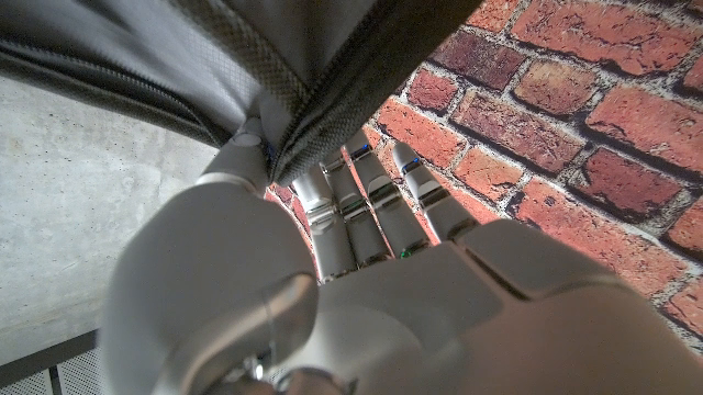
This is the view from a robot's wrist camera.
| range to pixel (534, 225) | 36.3 cm |
